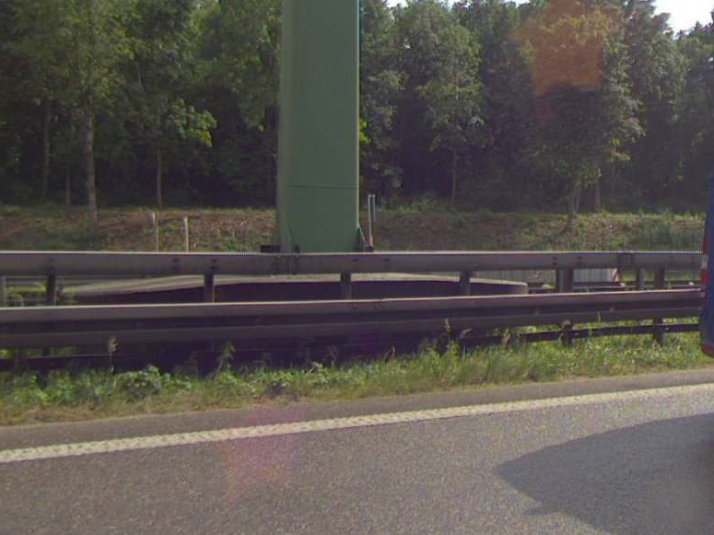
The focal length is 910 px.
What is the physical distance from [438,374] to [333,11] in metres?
3.73

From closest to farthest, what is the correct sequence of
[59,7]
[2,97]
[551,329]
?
[551,329] < [59,7] < [2,97]

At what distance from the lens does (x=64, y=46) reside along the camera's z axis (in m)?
45.6

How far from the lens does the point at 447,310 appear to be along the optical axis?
29.2 ft

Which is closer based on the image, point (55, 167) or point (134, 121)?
point (134, 121)

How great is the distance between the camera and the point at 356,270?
29.7 feet

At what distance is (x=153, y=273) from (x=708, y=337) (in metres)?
4.93

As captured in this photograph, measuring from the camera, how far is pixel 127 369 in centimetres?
740

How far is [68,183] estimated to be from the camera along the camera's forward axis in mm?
67044

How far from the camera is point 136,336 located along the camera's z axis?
24.7 ft

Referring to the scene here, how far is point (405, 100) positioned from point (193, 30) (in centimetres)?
1888

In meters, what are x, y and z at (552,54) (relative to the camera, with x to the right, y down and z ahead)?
(10.28, -10.73, 46.45)

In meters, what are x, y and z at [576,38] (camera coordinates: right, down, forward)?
(11.33, -11.40, 45.51)

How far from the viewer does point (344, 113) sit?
30.9ft

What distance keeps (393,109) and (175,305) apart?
187 feet

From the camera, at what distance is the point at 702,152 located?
6258 mm

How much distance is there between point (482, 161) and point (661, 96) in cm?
1509

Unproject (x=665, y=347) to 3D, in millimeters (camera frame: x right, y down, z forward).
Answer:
(2257, 568, 6474)

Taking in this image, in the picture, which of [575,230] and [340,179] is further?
[575,230]

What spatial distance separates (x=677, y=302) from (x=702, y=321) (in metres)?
0.24

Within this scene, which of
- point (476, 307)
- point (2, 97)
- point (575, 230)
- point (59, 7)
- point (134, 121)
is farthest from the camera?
point (2, 97)

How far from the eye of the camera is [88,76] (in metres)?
46.0

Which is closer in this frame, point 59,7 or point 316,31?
point 316,31
